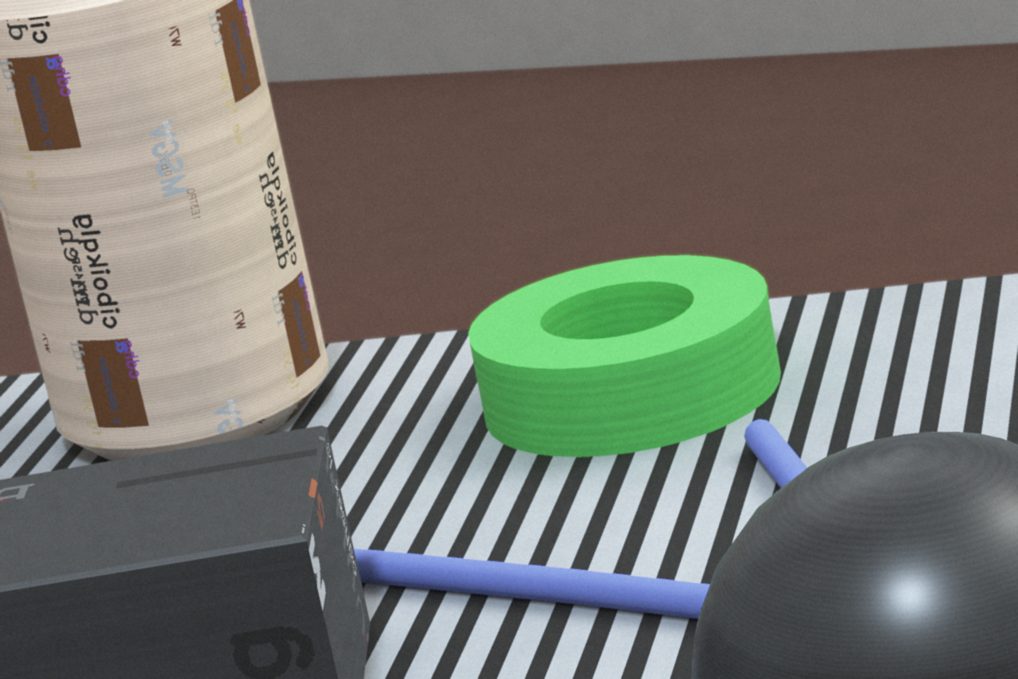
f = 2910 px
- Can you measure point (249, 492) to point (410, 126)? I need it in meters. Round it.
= 3.16
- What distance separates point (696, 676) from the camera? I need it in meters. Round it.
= 0.39
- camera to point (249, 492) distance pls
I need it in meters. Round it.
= 0.48
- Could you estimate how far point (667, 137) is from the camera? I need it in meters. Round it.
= 3.38
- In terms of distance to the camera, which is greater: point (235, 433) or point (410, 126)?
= point (410, 126)
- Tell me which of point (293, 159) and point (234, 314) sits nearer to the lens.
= point (234, 314)
